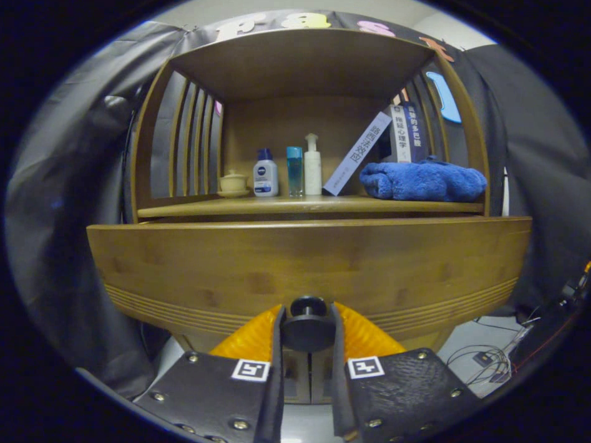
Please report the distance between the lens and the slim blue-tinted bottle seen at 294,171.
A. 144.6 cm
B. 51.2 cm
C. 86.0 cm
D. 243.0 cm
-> B
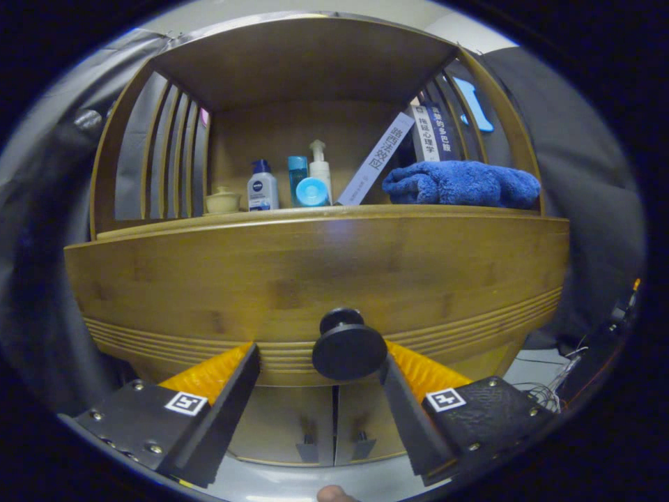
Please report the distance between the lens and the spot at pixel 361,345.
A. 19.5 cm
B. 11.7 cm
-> B
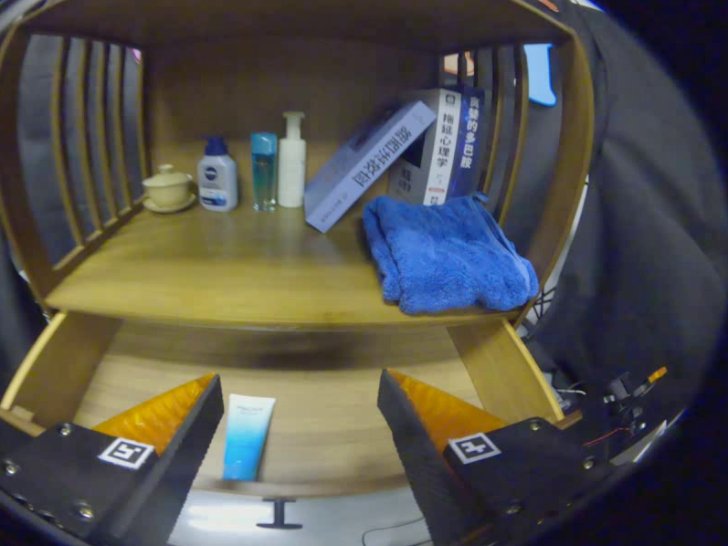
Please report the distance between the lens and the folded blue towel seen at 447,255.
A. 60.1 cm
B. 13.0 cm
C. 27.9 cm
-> C
